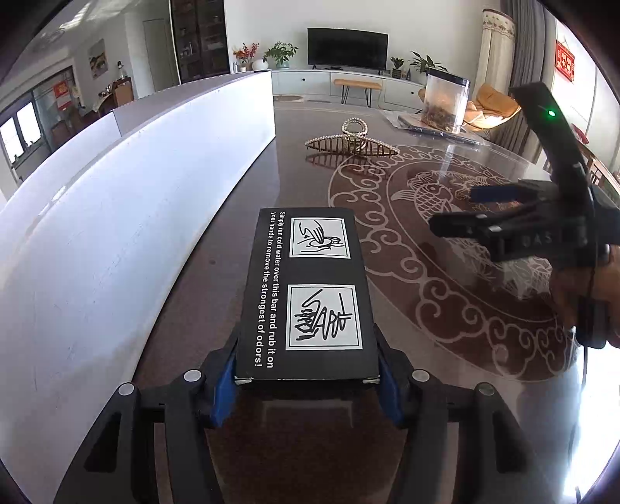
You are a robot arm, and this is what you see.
<question>In the photo, compared with the black box seen at x=306, y=317, is the rhinestone bow hair clip down or up? Return JSON.</question>
<answer>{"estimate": "up"}</answer>
<question>hey, quick one: if someone slid the black box seen at x=306, y=317 over to the rhinestone bow hair clip, would it be getting closer to the camera or farther from it? Return JSON.</question>
<answer>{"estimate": "farther"}</answer>
<question>Would you say the black box seen at x=306, y=317 is narrower than 10 cm? Return JSON.</question>
<answer>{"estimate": true}</answer>
